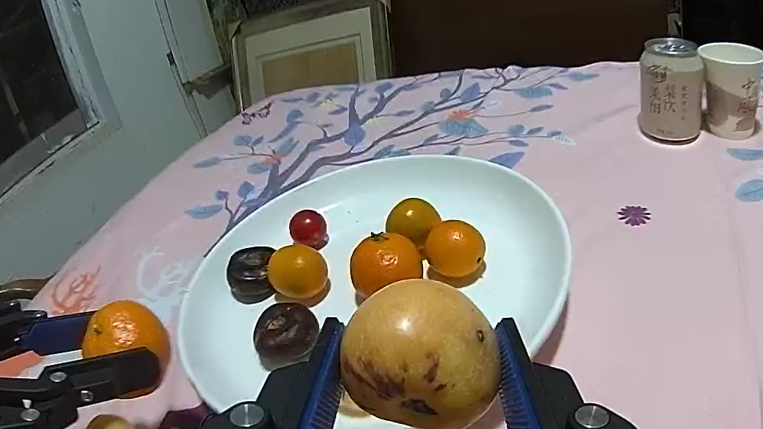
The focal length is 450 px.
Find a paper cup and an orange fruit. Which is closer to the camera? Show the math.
Paper cup: at (731, 65), depth ≈ 32.5 cm
Orange fruit: at (383, 257), depth ≈ 26.6 cm
Comparison: 26.6 < 32.5
Closer to the camera: orange fruit
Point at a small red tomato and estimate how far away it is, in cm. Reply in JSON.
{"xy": [306, 227], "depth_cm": 33.5}
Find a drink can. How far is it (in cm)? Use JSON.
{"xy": [669, 65], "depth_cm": 34.8}
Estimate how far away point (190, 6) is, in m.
1.37
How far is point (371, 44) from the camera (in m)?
1.33
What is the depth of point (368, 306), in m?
0.11
